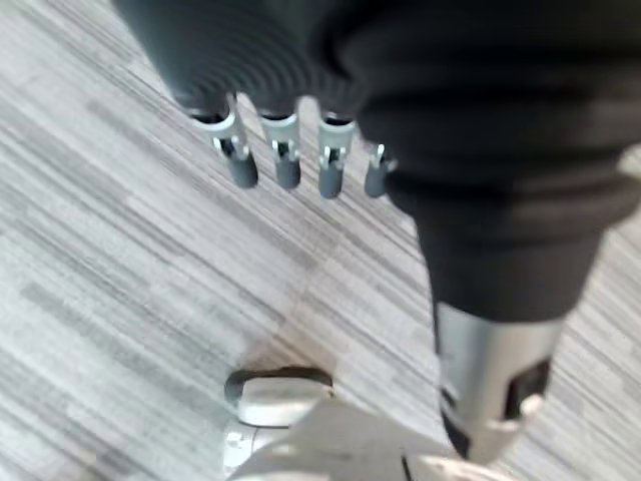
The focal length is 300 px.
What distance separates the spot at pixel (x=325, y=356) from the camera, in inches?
About 22.6 inches from the camera.
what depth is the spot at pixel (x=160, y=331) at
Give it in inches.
It's about 20.5 inches away.
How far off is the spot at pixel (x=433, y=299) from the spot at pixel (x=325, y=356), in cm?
Looks like 51.4 centimetres.
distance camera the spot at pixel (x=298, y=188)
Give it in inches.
It's 24.6 inches away.
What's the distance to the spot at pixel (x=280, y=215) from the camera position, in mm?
It's 603 millimetres away.
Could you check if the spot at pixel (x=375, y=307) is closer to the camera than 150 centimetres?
yes
